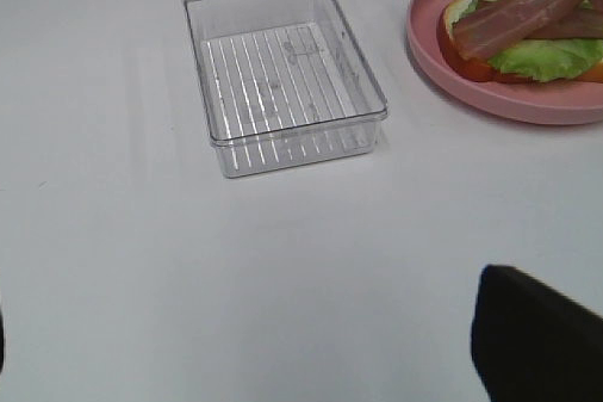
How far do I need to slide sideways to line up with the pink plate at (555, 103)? Right 26.0 centimetres
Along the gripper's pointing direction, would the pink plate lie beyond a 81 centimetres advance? Nope
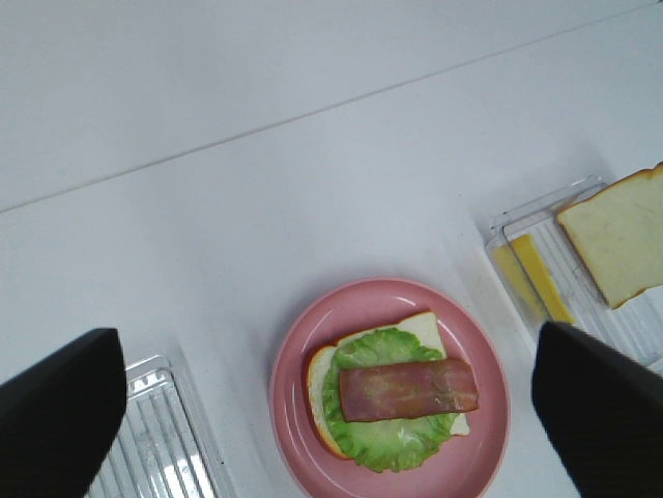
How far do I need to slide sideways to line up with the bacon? Right 8.3 centimetres
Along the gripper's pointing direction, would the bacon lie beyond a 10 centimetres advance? Yep
